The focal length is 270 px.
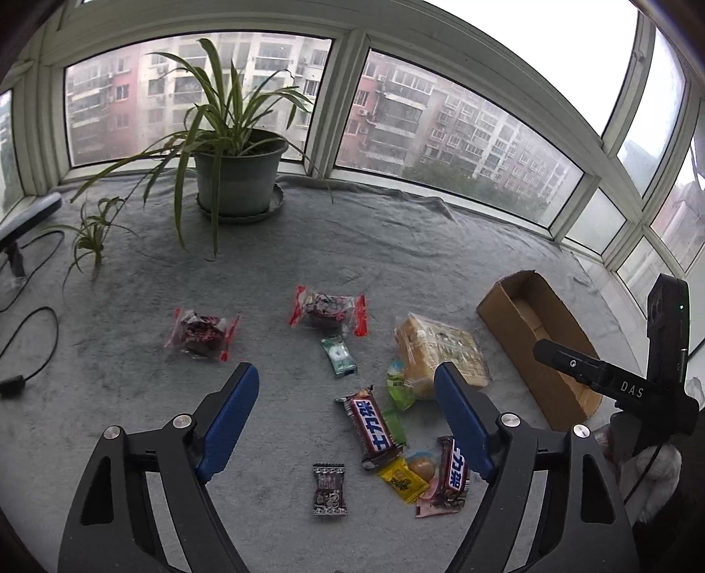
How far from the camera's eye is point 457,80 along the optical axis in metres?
0.409

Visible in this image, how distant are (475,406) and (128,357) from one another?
0.301 metres

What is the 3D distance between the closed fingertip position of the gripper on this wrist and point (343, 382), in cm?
14.7

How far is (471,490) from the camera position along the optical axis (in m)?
0.208

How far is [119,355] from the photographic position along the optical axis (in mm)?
204

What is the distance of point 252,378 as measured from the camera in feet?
0.335

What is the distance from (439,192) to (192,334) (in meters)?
0.643

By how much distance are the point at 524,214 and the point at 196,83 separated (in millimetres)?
998

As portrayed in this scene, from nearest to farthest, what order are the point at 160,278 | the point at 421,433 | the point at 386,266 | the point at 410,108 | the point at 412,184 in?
the point at 421,433 → the point at 160,278 → the point at 386,266 → the point at 410,108 → the point at 412,184

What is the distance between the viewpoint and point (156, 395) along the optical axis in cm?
19.7

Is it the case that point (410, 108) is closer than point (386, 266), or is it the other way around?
point (386, 266)

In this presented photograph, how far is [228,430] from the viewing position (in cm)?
7.6

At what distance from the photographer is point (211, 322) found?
235 mm

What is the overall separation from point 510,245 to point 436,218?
244mm

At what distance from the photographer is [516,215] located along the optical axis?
29.74 inches

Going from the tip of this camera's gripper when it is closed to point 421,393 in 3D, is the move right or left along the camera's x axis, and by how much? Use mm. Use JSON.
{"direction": "right", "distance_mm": 73}

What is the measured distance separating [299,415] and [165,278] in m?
0.233

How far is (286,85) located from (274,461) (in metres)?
0.588

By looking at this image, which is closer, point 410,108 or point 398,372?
point 398,372

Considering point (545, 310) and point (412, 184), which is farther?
point (412, 184)

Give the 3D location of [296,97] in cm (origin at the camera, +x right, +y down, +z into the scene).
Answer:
(-7.0, -26.9, 29.7)

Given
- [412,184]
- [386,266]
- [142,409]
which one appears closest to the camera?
[142,409]

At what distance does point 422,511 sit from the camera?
18.6 cm

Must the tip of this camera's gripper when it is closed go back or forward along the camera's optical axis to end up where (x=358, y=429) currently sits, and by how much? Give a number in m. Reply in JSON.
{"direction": "forward", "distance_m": 0.092}

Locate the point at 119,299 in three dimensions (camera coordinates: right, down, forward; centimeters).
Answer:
(-27.7, 0.8, 24.4)

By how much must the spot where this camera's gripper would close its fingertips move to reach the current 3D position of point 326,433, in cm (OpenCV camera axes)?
(-1.9, 9.5, 9.5)

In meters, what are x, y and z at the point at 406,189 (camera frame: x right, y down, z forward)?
(0.140, -0.247, 0.602)
